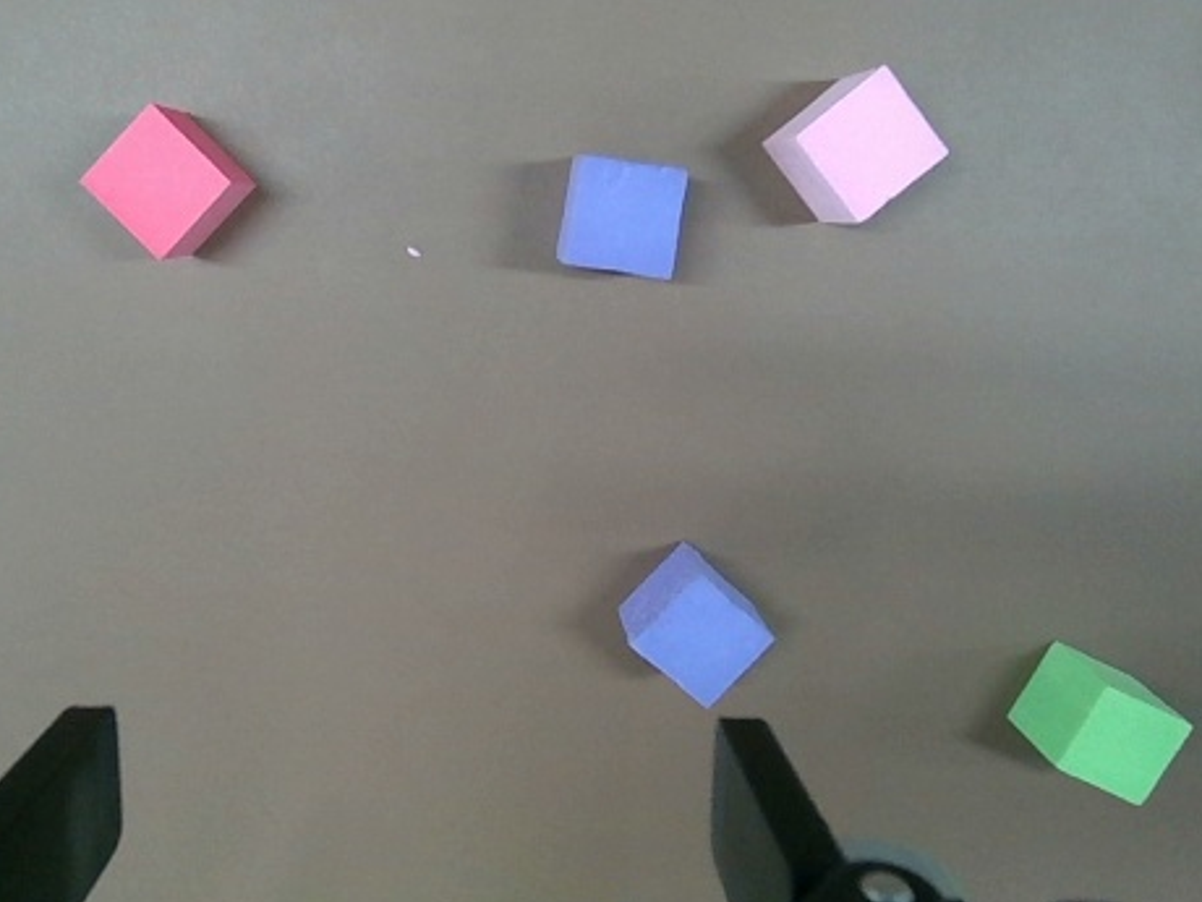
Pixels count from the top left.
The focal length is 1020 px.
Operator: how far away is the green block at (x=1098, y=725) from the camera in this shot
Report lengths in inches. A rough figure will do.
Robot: 23 inches.
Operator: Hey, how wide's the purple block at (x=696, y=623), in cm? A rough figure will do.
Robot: 8 centimeters.
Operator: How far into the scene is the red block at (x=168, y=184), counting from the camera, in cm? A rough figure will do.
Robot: 55 centimeters.
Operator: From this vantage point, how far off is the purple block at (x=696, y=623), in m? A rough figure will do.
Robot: 0.57 meters.
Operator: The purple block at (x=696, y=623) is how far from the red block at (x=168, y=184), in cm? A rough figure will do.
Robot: 38 centimeters.
